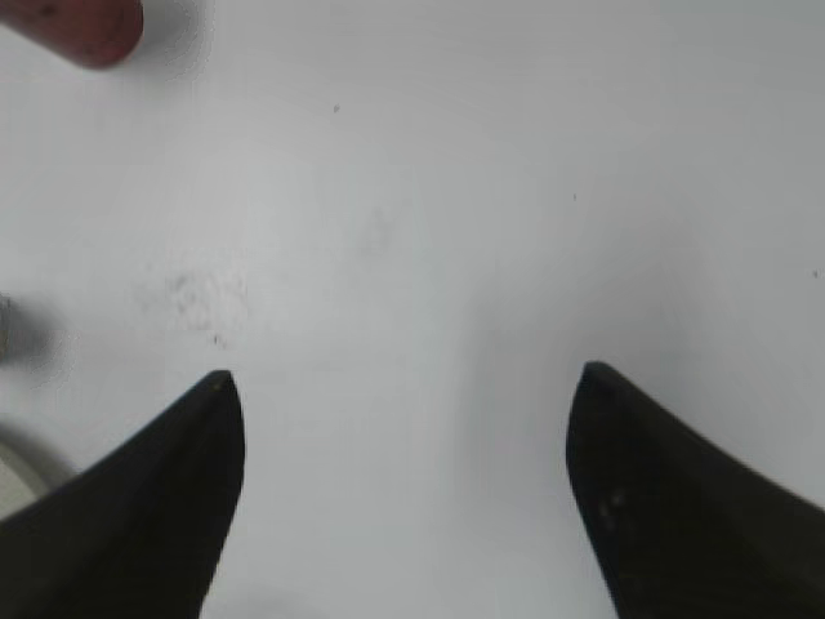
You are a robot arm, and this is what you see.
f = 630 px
Prompt: Compute the displacement from the fingertips to the red can in the end-effector frame.
Response: From the current fingertip position, the red can is reached by moving 16.1 centimeters to the left, 5.5 centimeters up and 26.9 centimeters forward.

